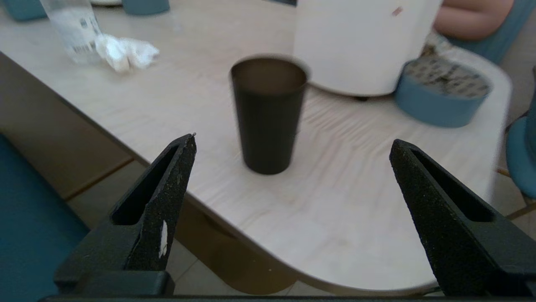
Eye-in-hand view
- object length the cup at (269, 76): 0.130 meters
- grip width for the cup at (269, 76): 0.066 meters
